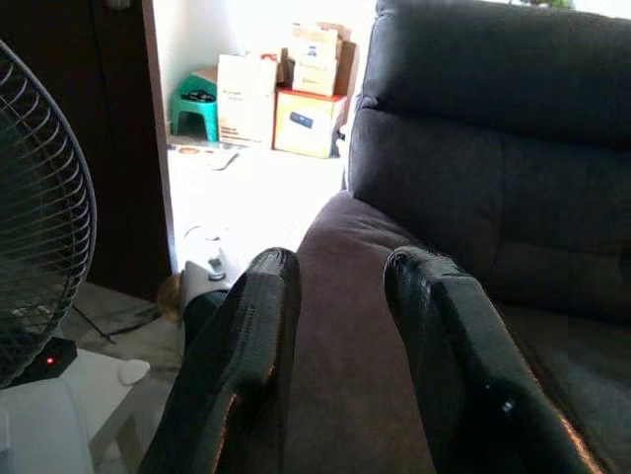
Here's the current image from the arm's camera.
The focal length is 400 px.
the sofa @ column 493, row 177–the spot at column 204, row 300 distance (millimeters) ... 722
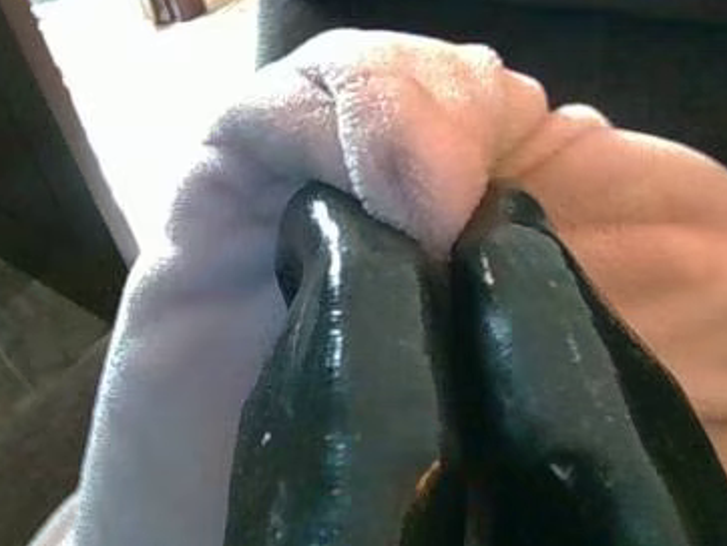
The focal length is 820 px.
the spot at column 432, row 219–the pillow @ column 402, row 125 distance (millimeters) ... 11
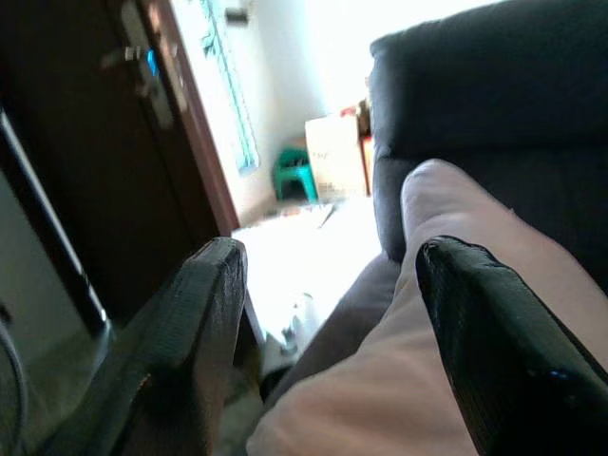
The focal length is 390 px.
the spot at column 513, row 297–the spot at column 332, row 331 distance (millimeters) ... 480
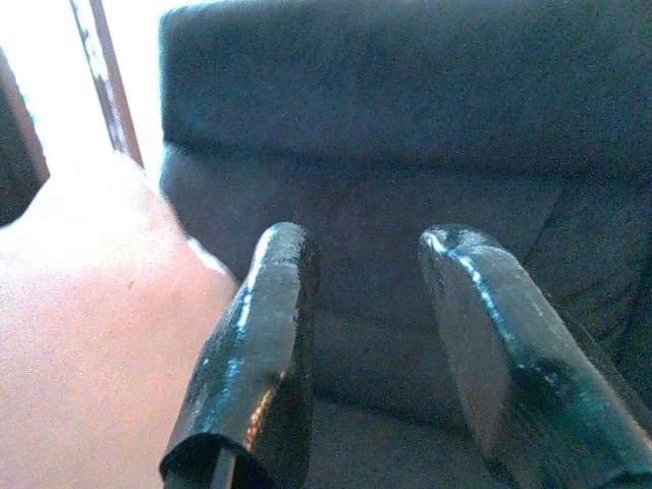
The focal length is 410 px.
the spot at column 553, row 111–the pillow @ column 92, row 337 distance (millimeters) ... 447
